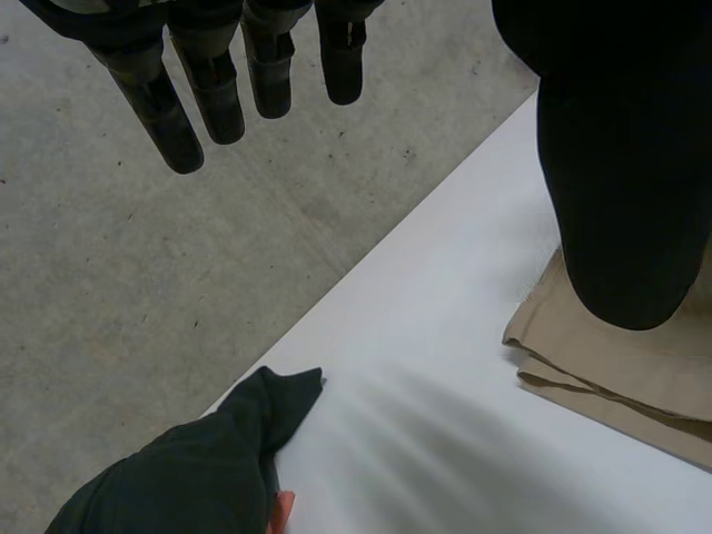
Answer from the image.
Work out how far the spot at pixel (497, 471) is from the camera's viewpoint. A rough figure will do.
0.24 m
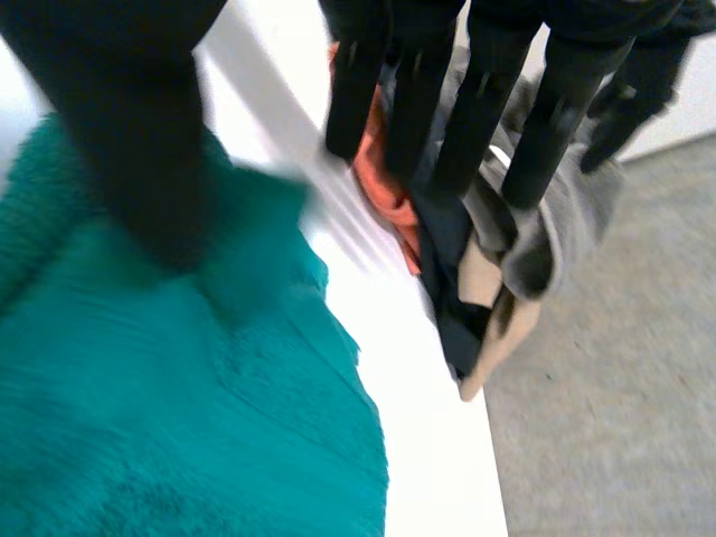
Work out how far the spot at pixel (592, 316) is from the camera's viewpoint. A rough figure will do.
0.68 m
